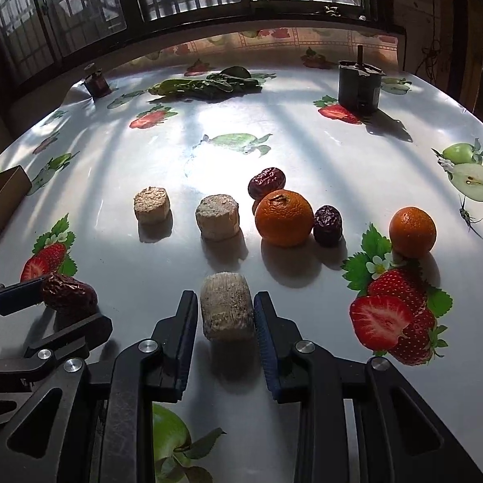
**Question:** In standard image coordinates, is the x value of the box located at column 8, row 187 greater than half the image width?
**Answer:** no

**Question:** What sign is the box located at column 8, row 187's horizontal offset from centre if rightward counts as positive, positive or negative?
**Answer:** negative

